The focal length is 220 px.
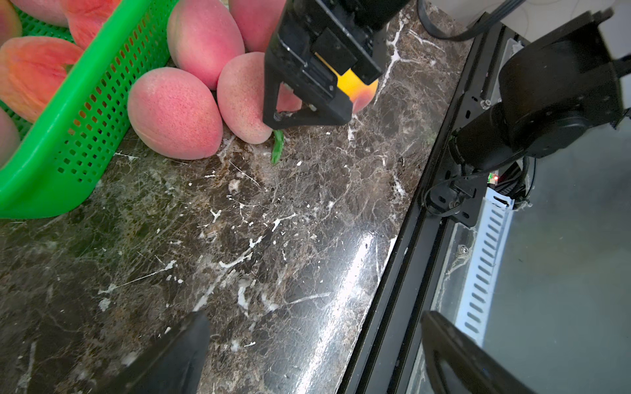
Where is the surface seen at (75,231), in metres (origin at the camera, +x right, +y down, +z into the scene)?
(-0.218, 0.031, 0.203)

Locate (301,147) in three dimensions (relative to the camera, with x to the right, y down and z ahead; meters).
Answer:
(-0.014, -0.055, 0.273)

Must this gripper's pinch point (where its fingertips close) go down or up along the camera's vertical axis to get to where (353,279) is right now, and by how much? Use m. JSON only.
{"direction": "down", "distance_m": 0.035}

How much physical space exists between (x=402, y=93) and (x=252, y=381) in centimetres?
37.9

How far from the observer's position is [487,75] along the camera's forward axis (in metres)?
0.377

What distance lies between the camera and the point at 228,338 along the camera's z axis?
0.669ft

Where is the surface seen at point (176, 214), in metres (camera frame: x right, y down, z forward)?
(-0.138, 0.019, 0.223)

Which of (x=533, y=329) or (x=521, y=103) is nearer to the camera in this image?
(x=521, y=103)

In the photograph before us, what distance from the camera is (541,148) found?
0.745 ft

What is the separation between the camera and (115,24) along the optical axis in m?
0.157

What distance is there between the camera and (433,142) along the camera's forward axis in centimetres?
31.8

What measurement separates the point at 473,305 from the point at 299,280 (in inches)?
8.10

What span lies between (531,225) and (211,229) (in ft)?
1.357

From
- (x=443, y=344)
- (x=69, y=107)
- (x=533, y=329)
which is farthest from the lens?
(x=533, y=329)

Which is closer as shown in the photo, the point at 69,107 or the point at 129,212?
the point at 69,107

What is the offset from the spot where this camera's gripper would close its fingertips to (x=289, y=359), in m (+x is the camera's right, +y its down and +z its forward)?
(-0.023, 0.095, 0.114)

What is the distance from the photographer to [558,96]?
0.617 ft

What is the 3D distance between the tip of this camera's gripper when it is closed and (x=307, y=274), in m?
0.141

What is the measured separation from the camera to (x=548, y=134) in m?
0.207

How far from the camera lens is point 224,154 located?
25.0 centimetres

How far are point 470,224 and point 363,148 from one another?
0.161 metres

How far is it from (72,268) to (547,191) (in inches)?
22.87

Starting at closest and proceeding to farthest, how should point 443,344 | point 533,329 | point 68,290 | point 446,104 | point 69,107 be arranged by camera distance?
point 443,344
point 69,107
point 68,290
point 533,329
point 446,104

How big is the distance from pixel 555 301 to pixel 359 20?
1.272 ft

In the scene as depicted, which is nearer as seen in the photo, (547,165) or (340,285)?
(340,285)

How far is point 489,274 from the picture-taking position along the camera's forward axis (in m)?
0.272

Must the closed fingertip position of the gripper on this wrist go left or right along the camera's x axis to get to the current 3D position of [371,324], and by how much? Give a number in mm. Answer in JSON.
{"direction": "right", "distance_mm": 62}
